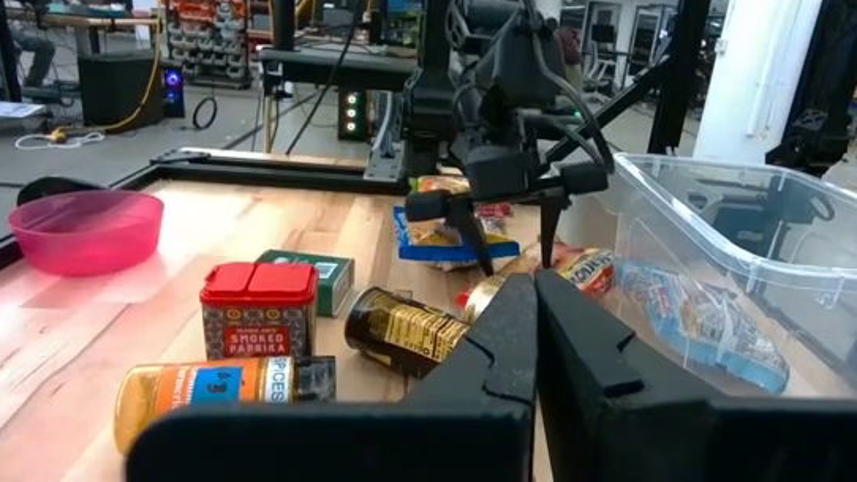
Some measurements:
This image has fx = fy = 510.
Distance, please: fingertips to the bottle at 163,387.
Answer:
roughly 258 millimetres
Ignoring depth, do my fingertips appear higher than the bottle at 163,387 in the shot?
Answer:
yes
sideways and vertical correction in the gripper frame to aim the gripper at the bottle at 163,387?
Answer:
left: 182 millimetres; down: 132 millimetres
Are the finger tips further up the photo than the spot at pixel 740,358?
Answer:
yes
